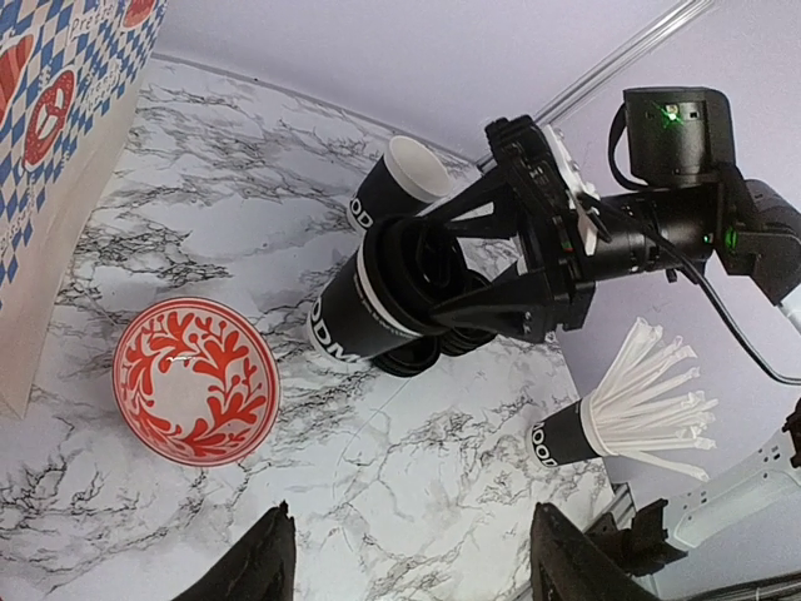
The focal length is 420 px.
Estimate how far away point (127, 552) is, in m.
0.203
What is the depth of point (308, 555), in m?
0.285
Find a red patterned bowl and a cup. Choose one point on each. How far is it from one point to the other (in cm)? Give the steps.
Red patterned bowl: at (195, 372), depth: about 28.5 cm
Cup: at (407, 180), depth: about 42.9 cm
Difference in the image plane: about 23.9 cm
Depth difference = 42.9 - 28.5 = 14.4 cm
Distance = sqrt(difference in the image plane^2 + depth difference^2) = sqrt(23.9^2 + 14.4^2) = 27.9 cm
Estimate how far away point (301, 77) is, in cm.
56.5
